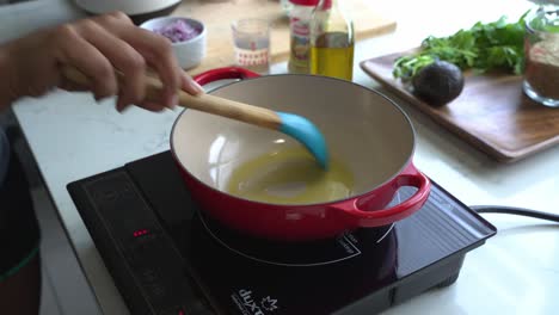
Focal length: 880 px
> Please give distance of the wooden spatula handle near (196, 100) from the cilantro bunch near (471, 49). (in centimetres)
Around 49.3 cm
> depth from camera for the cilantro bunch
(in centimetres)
Around 126.0 cm
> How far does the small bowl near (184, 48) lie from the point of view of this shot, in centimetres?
Around 124.9 cm
